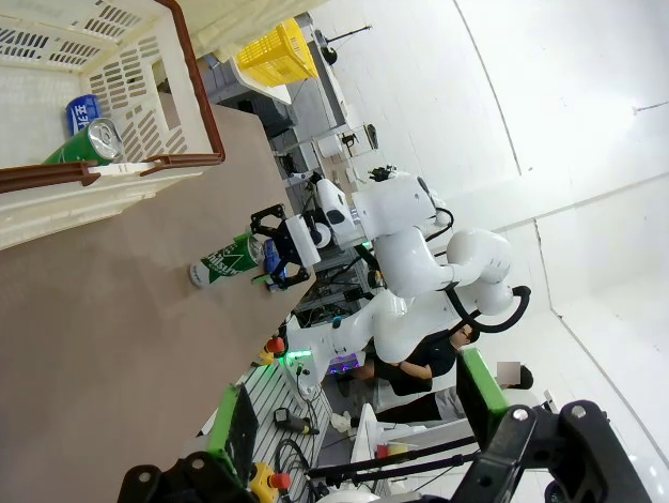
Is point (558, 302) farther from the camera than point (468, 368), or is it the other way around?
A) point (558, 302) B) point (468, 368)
A
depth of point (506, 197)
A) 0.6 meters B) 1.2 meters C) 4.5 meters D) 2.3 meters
C
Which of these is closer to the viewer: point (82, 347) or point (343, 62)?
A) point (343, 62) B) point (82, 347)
B
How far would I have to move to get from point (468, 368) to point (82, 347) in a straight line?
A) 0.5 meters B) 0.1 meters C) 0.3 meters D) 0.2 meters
A
